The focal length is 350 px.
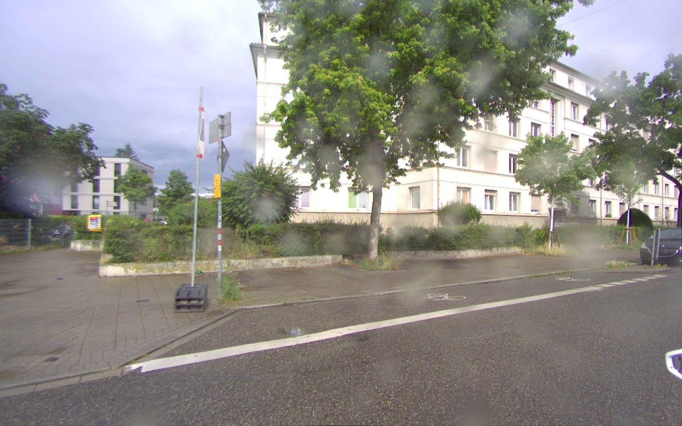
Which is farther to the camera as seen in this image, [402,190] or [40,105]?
[402,190]

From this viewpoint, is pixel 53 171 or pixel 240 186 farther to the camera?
pixel 53 171

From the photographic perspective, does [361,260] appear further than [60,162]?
No

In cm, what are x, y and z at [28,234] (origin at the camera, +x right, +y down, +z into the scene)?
(-1478, 83, 1642)

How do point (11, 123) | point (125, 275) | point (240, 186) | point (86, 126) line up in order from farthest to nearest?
point (86, 126)
point (11, 123)
point (240, 186)
point (125, 275)

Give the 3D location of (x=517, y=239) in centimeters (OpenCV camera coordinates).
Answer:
(859, 113, 1724)

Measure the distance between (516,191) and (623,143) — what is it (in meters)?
8.44

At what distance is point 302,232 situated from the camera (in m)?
11.1

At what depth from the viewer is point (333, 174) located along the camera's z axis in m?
10.6

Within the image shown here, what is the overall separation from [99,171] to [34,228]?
5266 centimetres

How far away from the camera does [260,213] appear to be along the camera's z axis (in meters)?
14.1

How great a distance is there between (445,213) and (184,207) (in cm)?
1694

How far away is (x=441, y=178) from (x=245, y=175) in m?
15.0

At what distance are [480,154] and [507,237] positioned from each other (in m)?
11.8

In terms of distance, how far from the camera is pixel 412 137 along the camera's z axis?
1099cm

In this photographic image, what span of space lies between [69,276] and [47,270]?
1648 mm

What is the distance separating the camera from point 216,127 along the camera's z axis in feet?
20.5

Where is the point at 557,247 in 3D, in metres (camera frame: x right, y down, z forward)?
(10.35, 1.47, 16.93)

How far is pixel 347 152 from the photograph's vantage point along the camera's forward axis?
11.2m

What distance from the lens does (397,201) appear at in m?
27.1

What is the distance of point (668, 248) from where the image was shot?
13.4 meters

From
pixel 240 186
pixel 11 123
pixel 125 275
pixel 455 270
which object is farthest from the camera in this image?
pixel 11 123

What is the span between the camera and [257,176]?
47.1 ft
